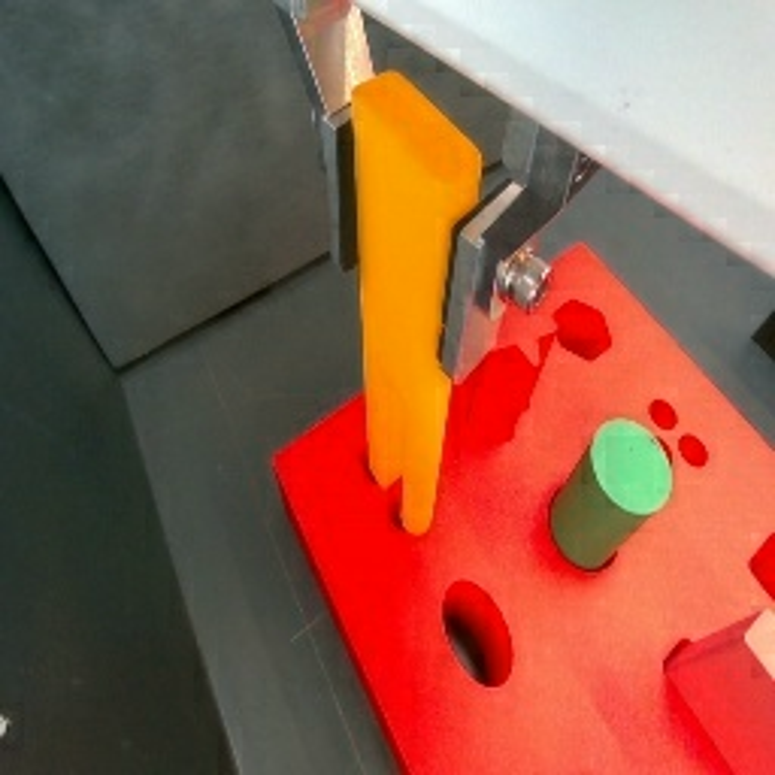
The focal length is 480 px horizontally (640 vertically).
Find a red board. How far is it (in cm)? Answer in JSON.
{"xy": [582, 682], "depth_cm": 20.3}
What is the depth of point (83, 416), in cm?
25.7
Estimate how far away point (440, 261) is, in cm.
11.7
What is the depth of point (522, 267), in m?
0.105
